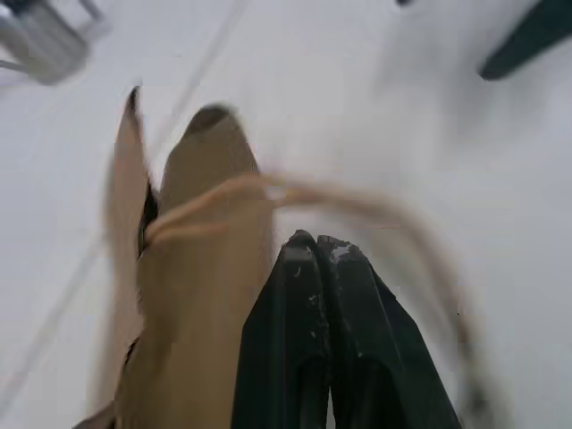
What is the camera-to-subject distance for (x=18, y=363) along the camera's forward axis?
260 millimetres

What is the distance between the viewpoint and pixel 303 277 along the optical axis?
0.233 ft

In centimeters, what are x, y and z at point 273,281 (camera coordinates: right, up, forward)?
(-0.2, -1.3, 7.3)

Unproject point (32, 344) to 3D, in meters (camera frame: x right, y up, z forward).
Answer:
(-0.190, -0.096, 0.265)

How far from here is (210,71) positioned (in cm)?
36.9

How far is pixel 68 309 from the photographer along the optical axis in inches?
10.70

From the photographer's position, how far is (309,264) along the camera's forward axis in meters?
0.075

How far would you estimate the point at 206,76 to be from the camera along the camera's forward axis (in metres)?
0.365

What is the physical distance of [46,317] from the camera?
0.898ft

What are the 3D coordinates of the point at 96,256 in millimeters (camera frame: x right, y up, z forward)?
(-150, -31, 283)

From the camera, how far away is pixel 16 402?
243 mm

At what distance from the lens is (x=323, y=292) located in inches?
2.72
